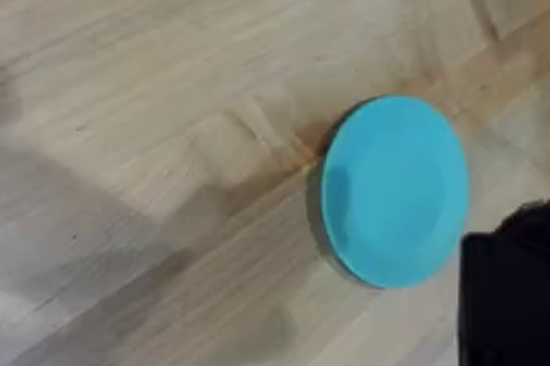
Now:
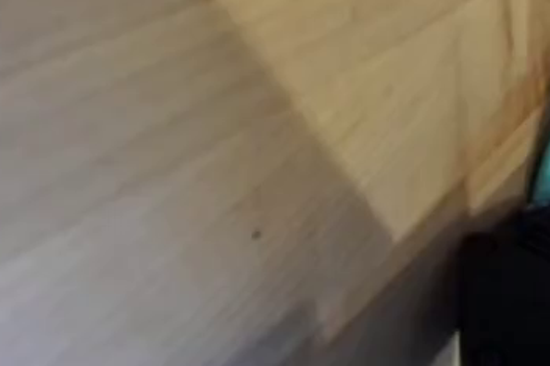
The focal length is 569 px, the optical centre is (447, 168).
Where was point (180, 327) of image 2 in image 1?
[41, 271]
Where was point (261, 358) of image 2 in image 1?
[94, 292]
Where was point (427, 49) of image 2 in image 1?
[168, 150]
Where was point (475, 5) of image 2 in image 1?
[203, 124]
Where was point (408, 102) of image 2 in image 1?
[162, 176]
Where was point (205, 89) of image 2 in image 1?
[31, 185]
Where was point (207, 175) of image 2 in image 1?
[40, 215]
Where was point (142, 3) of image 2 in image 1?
out of view
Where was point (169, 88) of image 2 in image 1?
[15, 187]
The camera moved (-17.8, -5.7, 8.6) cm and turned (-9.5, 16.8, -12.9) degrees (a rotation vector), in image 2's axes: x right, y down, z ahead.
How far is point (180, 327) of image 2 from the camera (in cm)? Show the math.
Match in image 1: (41, 271)
Lens distortion: small
With the camera's turn undone = (41, 271) rotated by (9.5, -16.8, 12.9) degrees = (-293, 47)
Shift in x = -293 - 180 = -473 px
Pixels from centre = -293 - 447 = -740 px
Depth = (focal length * move right - pixels from centre * move ahead) / shift = (569 * (-17.8) - (-740) * 8.6) / (-473) = (-10128.2 - (-6364)) / (-473) = -3764.2 / (-473) = 8.0 cm
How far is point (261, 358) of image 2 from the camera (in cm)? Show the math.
Match in image 1: (94, 292)
Lens distortion: small
With the camera's turn undone = (94, 292) rotated by (9.5, -16.8, 12.9) degrees = (-205, 92)
Shift in x = -205 - 261 = -466 px
Pixels from centre = -205 - 447 = -652 px
Depth = (focal length * move right - pixels from centre * move ahead) / shift = (569 * (-17.8) - (-652) * 8.6) / (-466) = (-10128.2 - (-5607.2)) / (-466) = -4521 / (-466) = 9.7 cm
